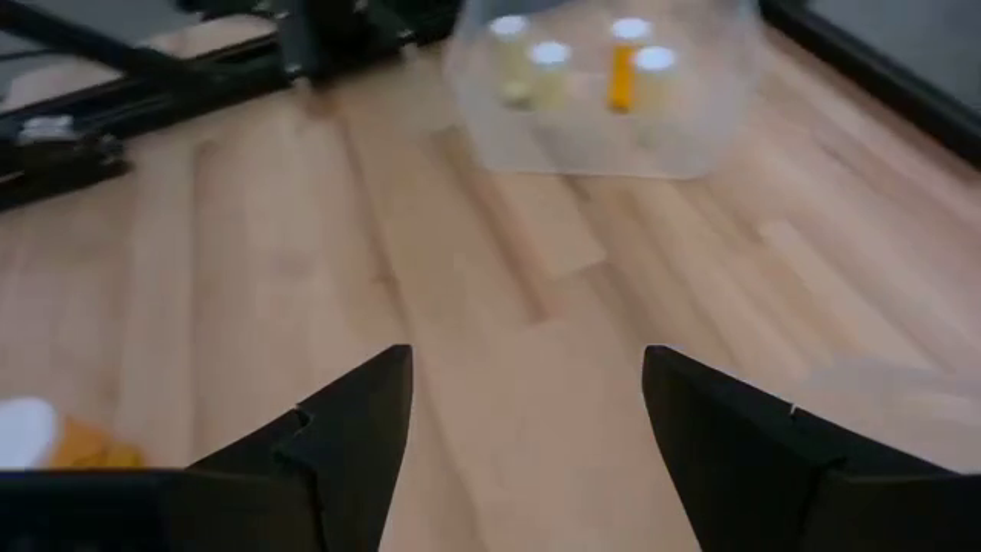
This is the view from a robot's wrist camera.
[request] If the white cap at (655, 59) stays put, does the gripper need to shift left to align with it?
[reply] No.
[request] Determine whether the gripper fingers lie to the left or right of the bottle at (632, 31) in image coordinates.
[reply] Left.
